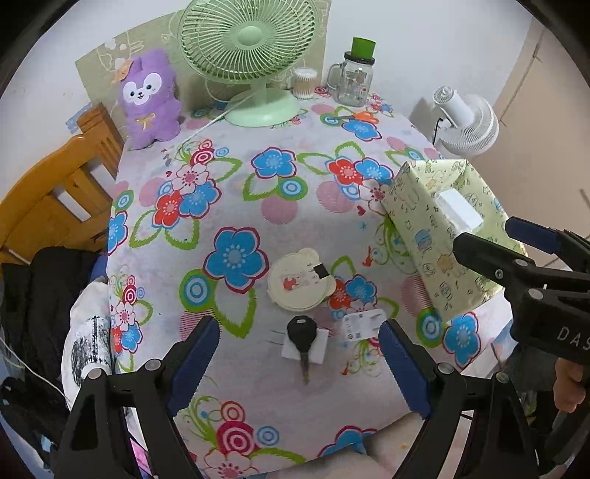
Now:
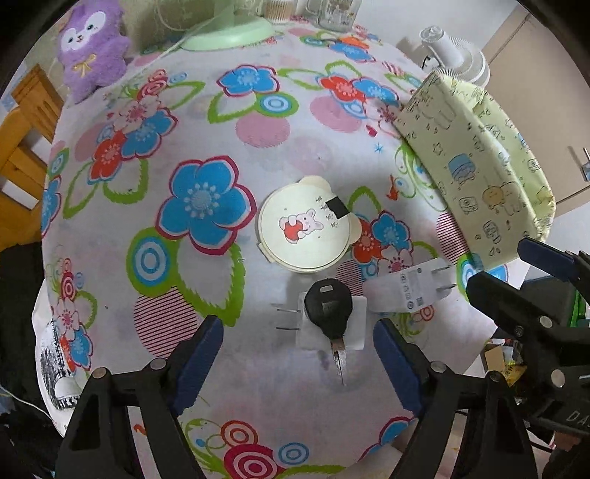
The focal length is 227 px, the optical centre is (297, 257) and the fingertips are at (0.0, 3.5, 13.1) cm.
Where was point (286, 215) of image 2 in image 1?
[286, 274]
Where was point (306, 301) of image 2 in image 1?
[288, 328]
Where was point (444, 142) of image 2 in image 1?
[412, 219]
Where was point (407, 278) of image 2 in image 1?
[350, 319]
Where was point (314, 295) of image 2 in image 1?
[293, 324]
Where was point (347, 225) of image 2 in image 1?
[325, 284]
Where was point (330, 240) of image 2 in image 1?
[312, 292]
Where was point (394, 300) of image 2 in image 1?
[344, 333]
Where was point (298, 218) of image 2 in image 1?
[293, 276]
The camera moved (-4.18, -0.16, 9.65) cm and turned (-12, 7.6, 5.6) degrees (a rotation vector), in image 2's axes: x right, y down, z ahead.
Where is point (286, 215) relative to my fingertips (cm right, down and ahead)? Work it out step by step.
In image 1: (286, 274)
Lens distortion: small
With the camera's turn undone = (286, 274) rotated by (12, -7.6, -5.6) degrees = (255, 229)
Parallax in x = 255 - 286 = -31 px
Pixels from centre = 255 - 297 = -42 px
Depth = (focal length · move right - pixels from centre · move ahead) / parallax = (227 · (-4.18) - (-42) · 9.65) / (-31) = (-948.86 - (-405.3)) / (-31) = -543.56 / (-31) = 17.5 cm
Right of the camera = (x - centre x) · depth / focal length = (286 - 297) · 17.5 / 227 = -0.8 cm
Down from the camera = (y - centre y) · depth / focal length = (215 - 257) · 17.5 / 227 = -3.2 cm
From the fingertips = (right, down, depth) - fingertips = (-0.8, -3.2, 17.5) - (0.0, 3.5, 13.1) = (-0.8, -6.7, 4.4) cm
Between the fingers? no
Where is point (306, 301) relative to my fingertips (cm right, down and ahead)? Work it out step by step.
In image 1: (288, 328)
Lens distortion: small
With the camera's turn undone = (288, 328) rotated by (12, -7.6, -5.6) degrees = (263, 281)
Parallax in x = 263 - 306 = -43 px
Pixels from centre = 263 - 297 = -34 px
Depth = (focal length · move right - pixels from centre · move ahead) / parallax = (227 · (-4.18) - (-34) · 9.65) / (-43) = (-948.86 - (-328.1)) / (-43) = -620.76 / (-43) = 14.4 cm
Right of the camera = (x - centre x) · depth / focal length = (306 - 297) · 14.4 / 227 = 0.6 cm
Down from the camera = (y - centre y) · depth / focal length = (301 - 257) · 14.4 / 227 = 2.8 cm
From the fingertips = (right, down, depth) - fingertips = (0.6, 2.8, 14.4) - (0.0, 3.5, 13.1) = (0.6, -0.7, 1.3) cm
Between the fingers? maybe
